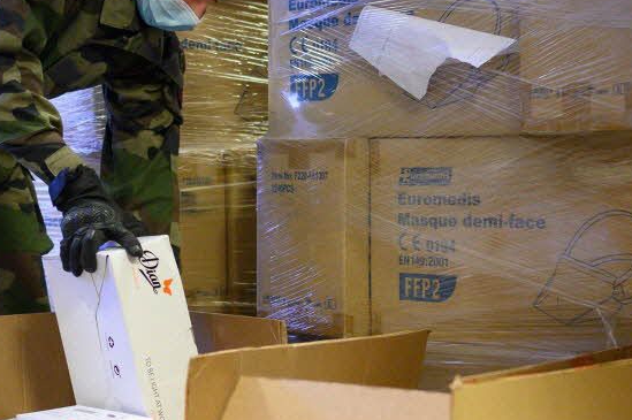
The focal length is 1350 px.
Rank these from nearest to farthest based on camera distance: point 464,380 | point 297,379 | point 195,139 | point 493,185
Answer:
point 464,380
point 297,379
point 493,185
point 195,139

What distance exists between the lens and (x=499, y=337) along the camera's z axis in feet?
6.96

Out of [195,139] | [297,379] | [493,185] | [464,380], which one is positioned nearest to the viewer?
[464,380]

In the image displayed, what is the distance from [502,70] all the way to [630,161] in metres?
0.24

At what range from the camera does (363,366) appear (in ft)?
6.57

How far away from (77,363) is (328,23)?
2.34ft

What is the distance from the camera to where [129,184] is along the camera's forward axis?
231 cm

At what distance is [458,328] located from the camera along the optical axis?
7.07ft

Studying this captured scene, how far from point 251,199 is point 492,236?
648 mm

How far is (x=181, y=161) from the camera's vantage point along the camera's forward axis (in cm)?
253

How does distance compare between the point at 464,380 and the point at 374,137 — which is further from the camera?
the point at 374,137

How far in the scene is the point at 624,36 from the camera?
1956mm

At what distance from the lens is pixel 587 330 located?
2.05m

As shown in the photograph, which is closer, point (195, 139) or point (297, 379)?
point (297, 379)

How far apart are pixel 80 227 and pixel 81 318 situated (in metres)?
0.18

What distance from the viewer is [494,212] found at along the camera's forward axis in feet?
6.95

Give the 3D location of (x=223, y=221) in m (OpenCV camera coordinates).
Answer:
(-0.18, 0.02, 2.59)

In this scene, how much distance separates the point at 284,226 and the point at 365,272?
7.1 inches

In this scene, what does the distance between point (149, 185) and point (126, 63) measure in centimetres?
21

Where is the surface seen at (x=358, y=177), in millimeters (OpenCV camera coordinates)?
(69, -53, 2239)

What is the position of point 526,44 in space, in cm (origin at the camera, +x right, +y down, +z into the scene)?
(31, -25, 205)

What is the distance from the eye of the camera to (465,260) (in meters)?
2.15

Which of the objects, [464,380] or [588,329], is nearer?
[464,380]
